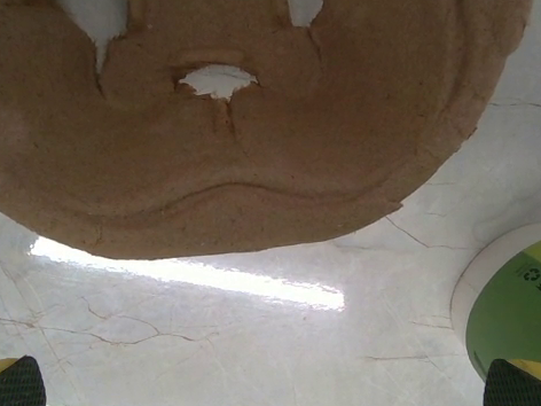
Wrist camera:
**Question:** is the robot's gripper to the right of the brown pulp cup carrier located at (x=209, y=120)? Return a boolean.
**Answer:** true

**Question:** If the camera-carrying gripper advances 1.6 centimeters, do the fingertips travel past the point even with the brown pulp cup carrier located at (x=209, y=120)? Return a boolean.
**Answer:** false

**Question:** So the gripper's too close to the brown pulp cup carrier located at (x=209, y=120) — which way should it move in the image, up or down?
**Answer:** down

